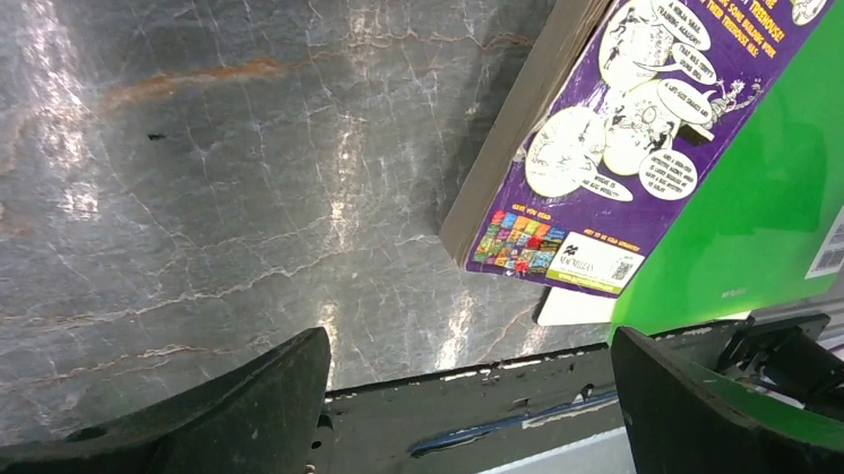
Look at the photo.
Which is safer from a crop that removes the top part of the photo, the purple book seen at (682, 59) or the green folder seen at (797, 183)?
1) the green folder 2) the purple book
1
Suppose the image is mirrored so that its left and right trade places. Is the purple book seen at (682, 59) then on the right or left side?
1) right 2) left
2
